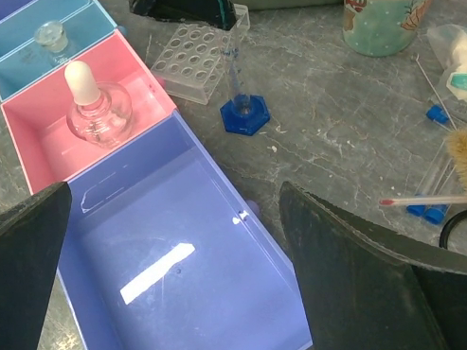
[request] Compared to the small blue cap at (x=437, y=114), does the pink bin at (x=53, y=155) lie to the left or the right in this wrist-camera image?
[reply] left
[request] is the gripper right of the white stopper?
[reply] Yes
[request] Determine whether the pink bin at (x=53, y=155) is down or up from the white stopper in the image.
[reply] down
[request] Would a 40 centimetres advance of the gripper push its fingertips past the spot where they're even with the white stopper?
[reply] Yes
